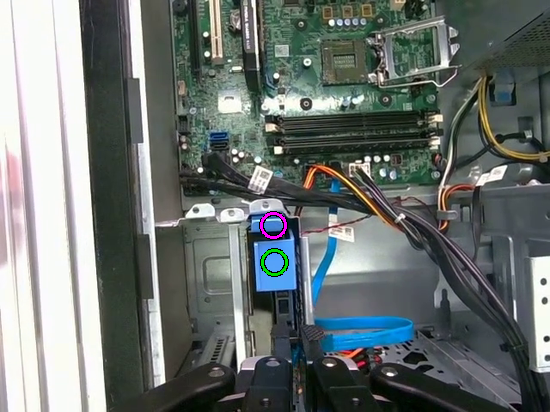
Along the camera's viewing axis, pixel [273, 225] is 17.4 cm out.
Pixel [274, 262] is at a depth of 17.8 cm.
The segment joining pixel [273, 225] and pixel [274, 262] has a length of 2.0 cm.
